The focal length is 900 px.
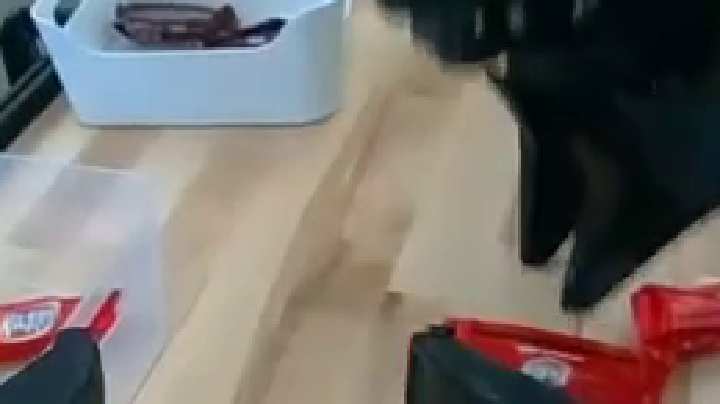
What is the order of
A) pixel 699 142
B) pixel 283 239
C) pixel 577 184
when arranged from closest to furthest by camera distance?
pixel 699 142
pixel 577 184
pixel 283 239

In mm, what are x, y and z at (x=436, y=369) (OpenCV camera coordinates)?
(8, 18, 100)

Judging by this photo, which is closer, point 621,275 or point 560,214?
point 621,275

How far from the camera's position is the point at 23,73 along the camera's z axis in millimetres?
638

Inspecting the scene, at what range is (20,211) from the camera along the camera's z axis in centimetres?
50.7

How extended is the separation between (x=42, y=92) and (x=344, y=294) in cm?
28.7

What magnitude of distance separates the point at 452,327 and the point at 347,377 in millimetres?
50

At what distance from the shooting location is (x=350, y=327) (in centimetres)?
42.5

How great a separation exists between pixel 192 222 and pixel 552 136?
0.220m

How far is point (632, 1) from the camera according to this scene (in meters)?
0.288

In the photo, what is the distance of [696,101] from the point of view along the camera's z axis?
0.267m

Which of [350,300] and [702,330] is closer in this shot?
[702,330]

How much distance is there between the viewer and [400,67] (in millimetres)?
606

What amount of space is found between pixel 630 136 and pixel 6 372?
0.289 meters

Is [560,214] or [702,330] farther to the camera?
[702,330]

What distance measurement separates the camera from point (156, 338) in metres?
0.414

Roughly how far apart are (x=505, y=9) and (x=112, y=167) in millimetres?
322

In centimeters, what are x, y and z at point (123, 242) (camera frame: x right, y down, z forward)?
(-13.1, 2.2, 48.3)

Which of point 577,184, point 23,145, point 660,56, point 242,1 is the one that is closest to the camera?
point 660,56

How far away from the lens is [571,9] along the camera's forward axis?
0.288 metres

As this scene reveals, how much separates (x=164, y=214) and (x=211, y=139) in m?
0.074

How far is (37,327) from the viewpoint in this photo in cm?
40.9

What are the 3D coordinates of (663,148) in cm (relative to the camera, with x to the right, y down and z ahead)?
(8.2, -1.5, 27.3)
